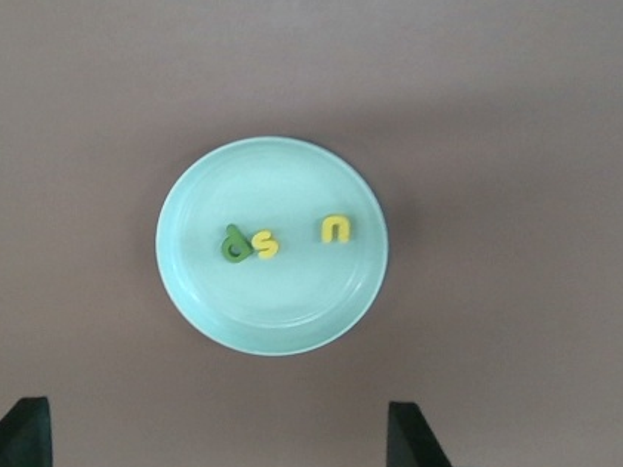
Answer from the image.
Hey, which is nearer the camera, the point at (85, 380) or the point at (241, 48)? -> The point at (241, 48), I think.
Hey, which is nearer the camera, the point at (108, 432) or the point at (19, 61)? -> The point at (19, 61), I think.
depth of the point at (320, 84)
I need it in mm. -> Maybe 478 millimeters.
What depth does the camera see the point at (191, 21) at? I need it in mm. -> Roughly 463 millimeters.
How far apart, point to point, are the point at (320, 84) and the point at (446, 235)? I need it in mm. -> It comes to 171 millimeters.
